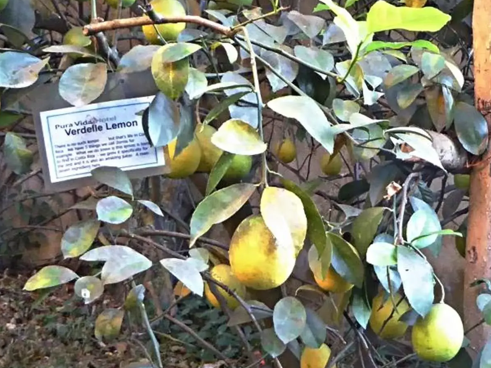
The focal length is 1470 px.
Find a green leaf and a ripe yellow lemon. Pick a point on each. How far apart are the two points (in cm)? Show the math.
Green leaf: at (404, 18), depth ≈ 161.7 cm
Ripe yellow lemon: at (261, 254), depth ≈ 158.8 cm
Offset in the image plane ≈ 30.3 cm
Depth offset = 161.7 − 158.8 = 2.9 cm
Straight-line distance = √(offset in the image plane² + depth offset²) = √(30.3² + 2.9²) = 30.4 cm
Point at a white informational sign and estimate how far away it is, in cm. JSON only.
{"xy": [97, 140], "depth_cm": 179.8}
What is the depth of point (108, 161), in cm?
180.3
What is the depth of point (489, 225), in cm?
193.0
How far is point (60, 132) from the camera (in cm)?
178.1
